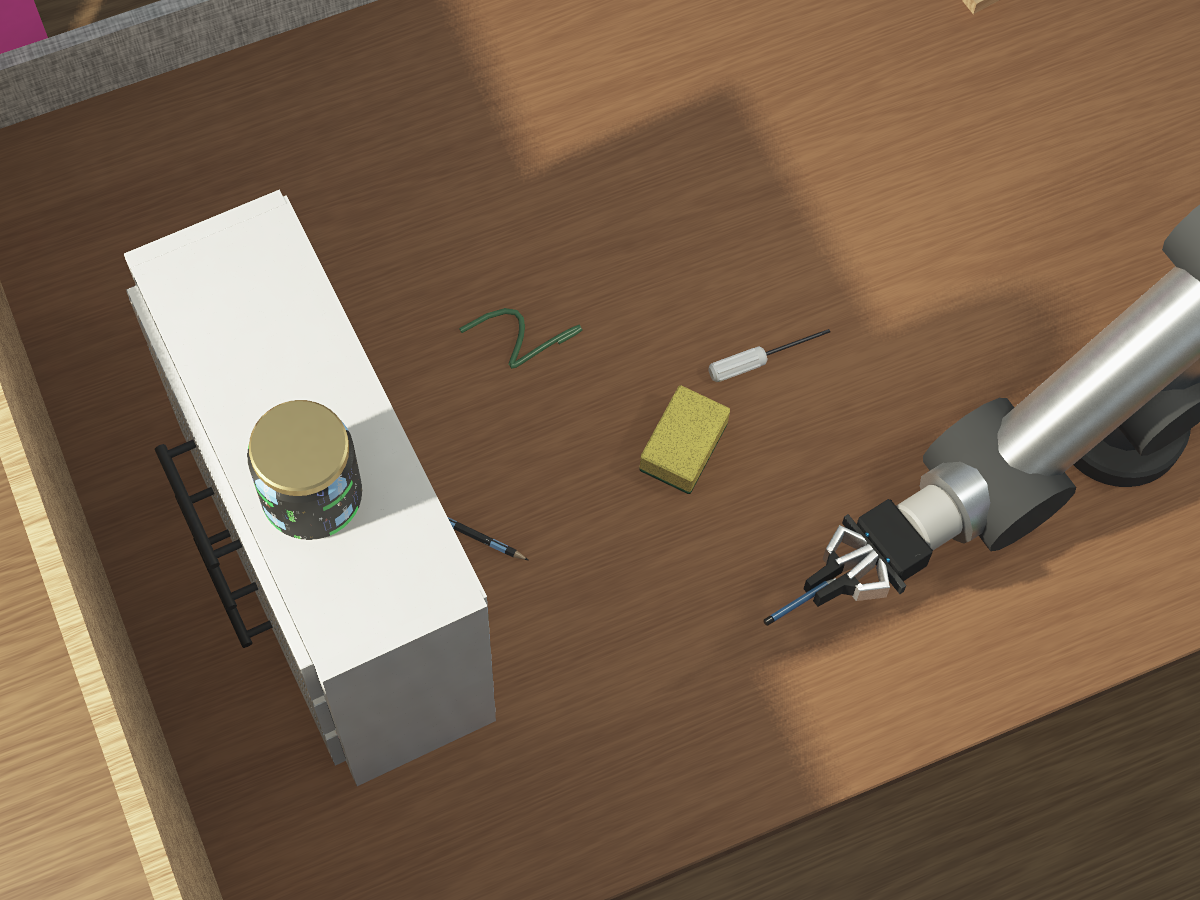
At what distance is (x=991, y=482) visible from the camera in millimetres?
2181

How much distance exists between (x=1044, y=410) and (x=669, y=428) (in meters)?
0.40

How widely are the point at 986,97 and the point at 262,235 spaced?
937 mm

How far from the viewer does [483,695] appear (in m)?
2.12

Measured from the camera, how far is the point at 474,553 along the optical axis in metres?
2.29

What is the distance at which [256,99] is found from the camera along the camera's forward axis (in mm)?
2490

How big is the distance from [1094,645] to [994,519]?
0.20 metres

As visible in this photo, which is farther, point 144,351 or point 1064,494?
point 144,351

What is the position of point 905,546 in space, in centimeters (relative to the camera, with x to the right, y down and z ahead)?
(30.5, 9.6, 217.2)

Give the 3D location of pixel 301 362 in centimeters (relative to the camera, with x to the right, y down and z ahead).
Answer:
(-26.9, -7.9, 195.8)

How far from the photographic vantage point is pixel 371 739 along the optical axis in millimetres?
2067

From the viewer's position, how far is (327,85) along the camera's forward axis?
2500mm

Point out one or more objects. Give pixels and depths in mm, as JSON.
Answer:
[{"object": "pencil", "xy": [486, 539], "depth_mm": 2285}, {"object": "jar", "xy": [304, 469], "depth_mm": 1795}]

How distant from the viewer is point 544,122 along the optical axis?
248.8 centimetres

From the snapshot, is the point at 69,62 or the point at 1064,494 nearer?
the point at 1064,494

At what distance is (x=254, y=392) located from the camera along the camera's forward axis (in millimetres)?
1945

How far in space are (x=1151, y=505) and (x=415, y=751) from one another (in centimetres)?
82.5
